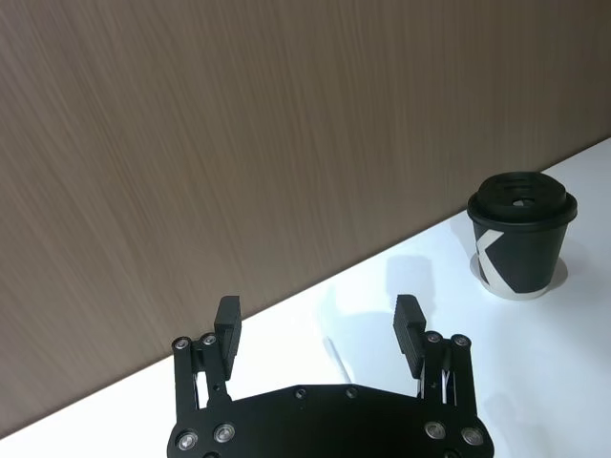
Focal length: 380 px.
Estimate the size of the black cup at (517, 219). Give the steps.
Physical size ≈ 12.3 cm
Endpoints: (490, 290), (536, 173)
Size in the image = √((536 - 490)² + (290 - 173)²) = 126 px
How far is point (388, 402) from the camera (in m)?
0.120
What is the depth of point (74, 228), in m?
0.330
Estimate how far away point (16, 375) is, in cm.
35.1
